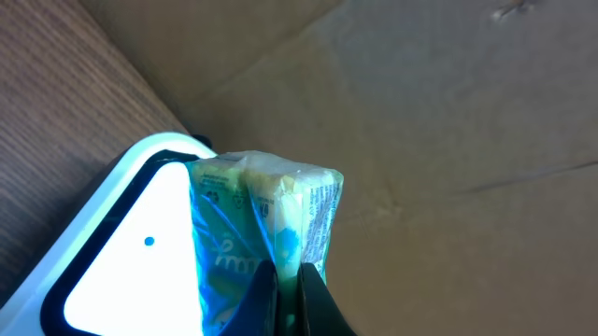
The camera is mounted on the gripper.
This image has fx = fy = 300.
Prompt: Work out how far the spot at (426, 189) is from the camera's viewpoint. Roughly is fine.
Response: Roughly 0.20 m.

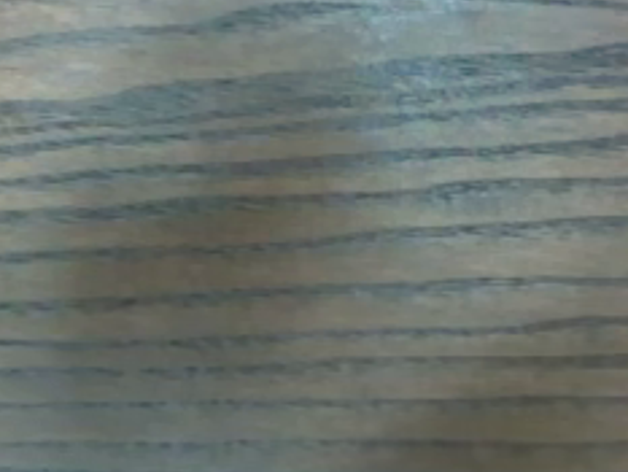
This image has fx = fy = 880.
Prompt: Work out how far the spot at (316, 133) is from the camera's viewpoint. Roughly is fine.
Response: Roughly 0.18 m.

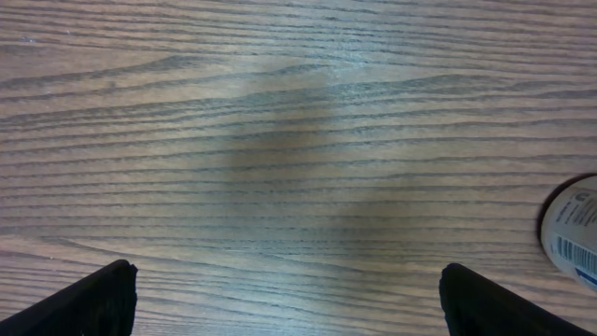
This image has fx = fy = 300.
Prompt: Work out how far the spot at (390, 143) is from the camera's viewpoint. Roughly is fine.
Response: Roughly 0.18 m.

